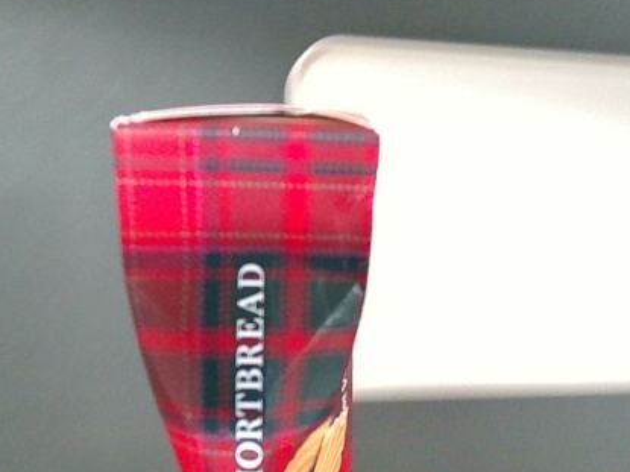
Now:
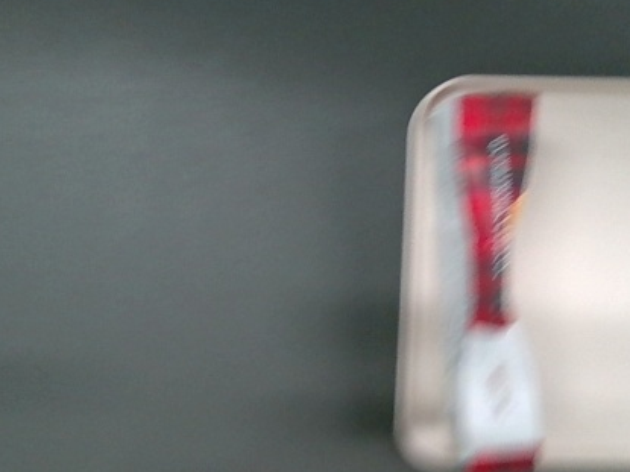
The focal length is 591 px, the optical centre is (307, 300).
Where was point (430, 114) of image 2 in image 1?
[299, 72]
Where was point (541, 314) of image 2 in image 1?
[400, 256]
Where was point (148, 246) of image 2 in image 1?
[29, 192]
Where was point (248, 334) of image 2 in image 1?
hidden
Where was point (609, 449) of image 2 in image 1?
[461, 376]
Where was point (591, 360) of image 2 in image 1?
[444, 297]
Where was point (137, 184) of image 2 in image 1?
[17, 130]
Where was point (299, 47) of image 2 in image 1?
[175, 3]
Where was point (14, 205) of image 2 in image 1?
out of view
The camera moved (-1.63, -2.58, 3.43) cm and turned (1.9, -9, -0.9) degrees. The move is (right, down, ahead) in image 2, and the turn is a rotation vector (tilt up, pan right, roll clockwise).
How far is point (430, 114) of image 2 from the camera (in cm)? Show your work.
Same point in image 1: (299, 72)
Lens distortion: small
With the camera's turn undone = (299, 72) rotated by (-1.9, 9, 0.9) degrees = (395, 93)
Parallax in x = 395 - 430 = -35 px
Pixels from centre = 395 - 307 = 88 px
Depth = (focal length · move right - pixels from centre · move ahead) / parallax = (591 · (-1.63) - 88 · 3.43) / (-35) = (-963.33 - 301.84) / (-35) = -1265.17 / (-35) = 36.1 cm
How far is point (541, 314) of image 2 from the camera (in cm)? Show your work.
Same point in image 1: (400, 256)
Lens distortion: small
With the camera's turn undone = (400, 256) rotated by (-1.9, 9, 0.9) degrees = (499, 277)
Parallax in x = 499 - 541 = -42 px
Pixels from centre = 499 - 307 = 192 px
Depth = (focal length · move right - pixels from centre · move ahead) / parallax = (591 · (-1.63) - 192 · 3.43) / (-42) = (-963.33 - 658.56) / (-42) = -1621.89 / (-42) = 38.6 cm
